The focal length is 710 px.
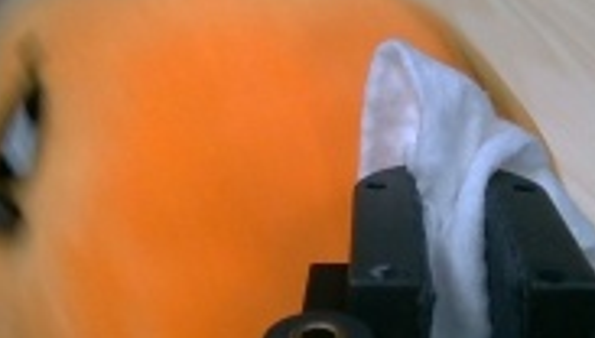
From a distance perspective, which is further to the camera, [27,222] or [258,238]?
[27,222]

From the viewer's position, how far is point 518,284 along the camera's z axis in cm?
7.2

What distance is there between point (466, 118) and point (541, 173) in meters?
0.016

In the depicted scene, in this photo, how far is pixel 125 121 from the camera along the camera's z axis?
0.424 ft

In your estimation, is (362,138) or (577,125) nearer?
(362,138)

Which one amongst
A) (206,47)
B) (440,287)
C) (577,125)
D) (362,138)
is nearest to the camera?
(440,287)

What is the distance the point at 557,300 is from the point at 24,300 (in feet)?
0.327

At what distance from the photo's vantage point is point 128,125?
0.129 metres

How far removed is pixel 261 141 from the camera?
0.120m

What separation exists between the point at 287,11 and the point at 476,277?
6.9 cm

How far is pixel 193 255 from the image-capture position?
0.360 feet

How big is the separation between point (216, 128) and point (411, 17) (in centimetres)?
4.3

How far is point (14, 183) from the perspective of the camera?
142 millimetres

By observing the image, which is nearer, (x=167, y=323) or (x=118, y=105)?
(x=167, y=323)

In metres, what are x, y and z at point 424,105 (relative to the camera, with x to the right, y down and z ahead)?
(0.020, -0.010, 0.108)

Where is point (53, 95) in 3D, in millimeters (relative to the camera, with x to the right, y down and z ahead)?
(-44, -14, 136)

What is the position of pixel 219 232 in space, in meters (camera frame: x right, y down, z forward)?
(-0.011, 0.009, 0.108)

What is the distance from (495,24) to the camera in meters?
0.254

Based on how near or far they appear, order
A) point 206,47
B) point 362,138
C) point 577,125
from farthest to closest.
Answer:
point 577,125
point 206,47
point 362,138

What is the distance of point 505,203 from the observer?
0.288 ft

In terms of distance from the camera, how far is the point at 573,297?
6.8 centimetres

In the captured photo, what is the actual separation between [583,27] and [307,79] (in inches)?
6.42
